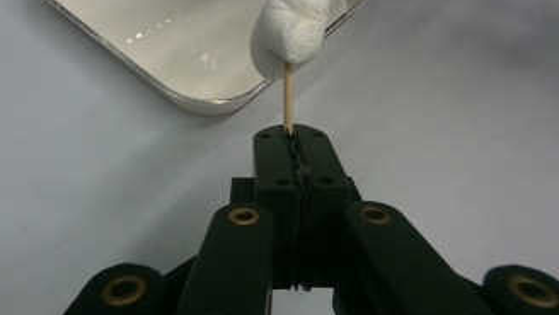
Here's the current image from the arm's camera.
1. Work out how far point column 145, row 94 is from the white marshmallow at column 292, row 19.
My estimate is 10.6 centimetres.
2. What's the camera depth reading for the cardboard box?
This photo doesn't show any cardboard box.
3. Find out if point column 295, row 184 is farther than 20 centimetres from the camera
no
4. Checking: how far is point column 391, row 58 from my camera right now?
Roughly 21.5 centimetres from the viewpoint.
